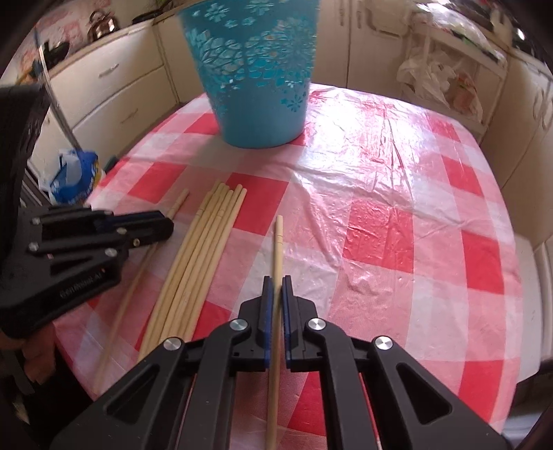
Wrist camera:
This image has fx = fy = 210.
Q1. please estimate depth for pixel (305, 77)
A1. ~6.3 inches

Q2. dist pixel (299, 104) to pixel (317, 167)?
A2. ~2.7 inches

Q3. In this photo, does pixel (299, 104) lie less than 20 inches from the point the shot was taken from? Yes or no?
A3. Yes

Q4. pixel (334, 186) or pixel (122, 250) nearer to camera
A4. Pixel (122, 250)

Q5. In terms of depth, which comes first from the camera: pixel (429, 153) or pixel (147, 104)?
A5. Pixel (429, 153)

